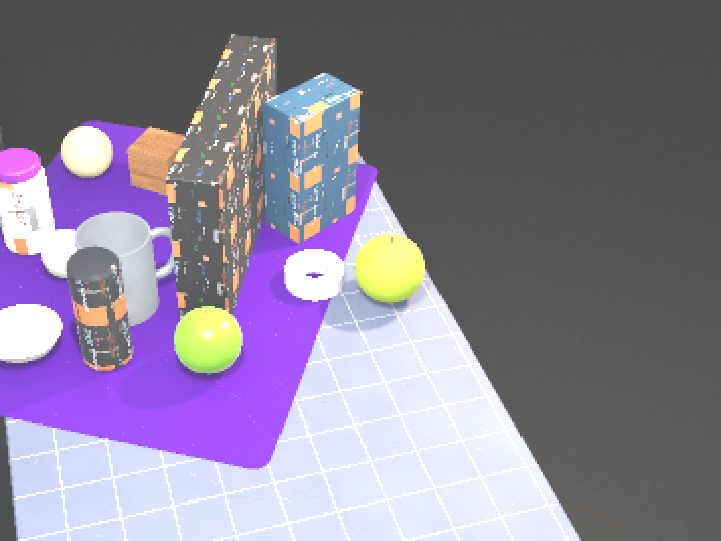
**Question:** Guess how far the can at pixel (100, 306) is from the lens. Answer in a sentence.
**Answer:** The camera is 1026 millimeters from the can at pixel (100, 306).

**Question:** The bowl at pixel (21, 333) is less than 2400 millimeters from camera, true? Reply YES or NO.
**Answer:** YES

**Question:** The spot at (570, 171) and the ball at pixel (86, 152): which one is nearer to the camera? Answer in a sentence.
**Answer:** Pretty sure it's the ball at pixel (86, 152).

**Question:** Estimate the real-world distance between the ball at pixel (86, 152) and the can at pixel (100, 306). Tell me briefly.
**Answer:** Straight line: 351 millimeters.

